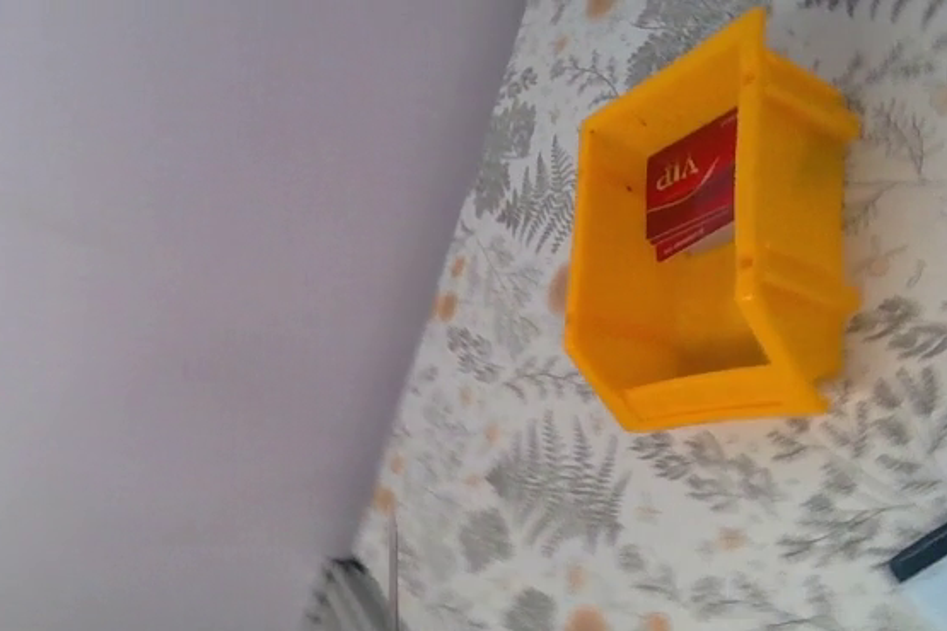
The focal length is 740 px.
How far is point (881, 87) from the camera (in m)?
0.35
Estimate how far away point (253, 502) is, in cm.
77.5
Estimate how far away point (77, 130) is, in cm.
60.6
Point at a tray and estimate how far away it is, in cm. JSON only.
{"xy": [686, 340], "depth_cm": 42.7}
